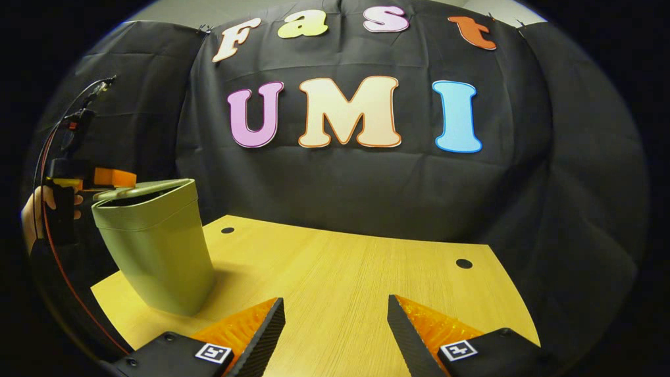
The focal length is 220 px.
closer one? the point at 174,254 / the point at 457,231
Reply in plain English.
Of the point at 174,254 and the point at 457,231, the camera is closer to the point at 174,254.

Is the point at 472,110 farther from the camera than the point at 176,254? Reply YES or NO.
YES

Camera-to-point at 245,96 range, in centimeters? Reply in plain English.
The distance between the lens and the point at 245,96 is 78.1 centimetres.

